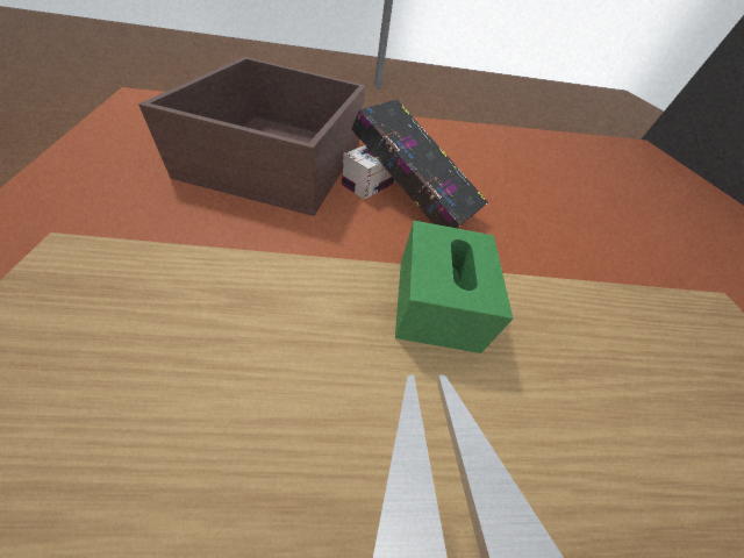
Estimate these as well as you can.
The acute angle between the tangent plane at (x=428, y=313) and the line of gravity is 0 degrees.
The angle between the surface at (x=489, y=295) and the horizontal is 0 degrees.
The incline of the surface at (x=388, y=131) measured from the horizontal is 21 degrees.
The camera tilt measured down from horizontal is 49 degrees.
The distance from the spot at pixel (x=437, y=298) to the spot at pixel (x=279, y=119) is 37 centimetres.
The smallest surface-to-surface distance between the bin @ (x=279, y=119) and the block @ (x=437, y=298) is 10 centimetres.
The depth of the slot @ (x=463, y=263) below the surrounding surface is 3 centimetres.
